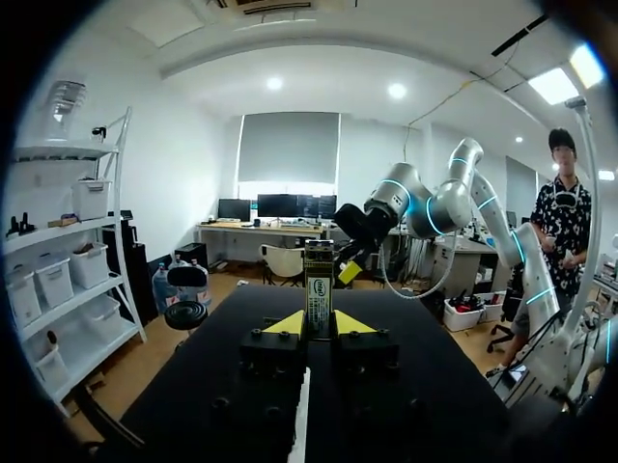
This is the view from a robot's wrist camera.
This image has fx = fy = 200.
pixel (x=341, y=149) farther than the optical module located at (x=320, y=290) by (cm): 287
depth reading for pixel (x=195, y=263) (cm): 173
pixel (x=277, y=197) rearward offset from pixel (x=146, y=262) (cm): 166
camera range to pixel (x=430, y=184) (cm): 274
pixel (x=445, y=128) depth estimate (cm): 254
pixel (x=181, y=217) depth (cm): 226
direct distance pixel (x=277, y=197)–the optical module located at (x=320, y=290) (cm): 299
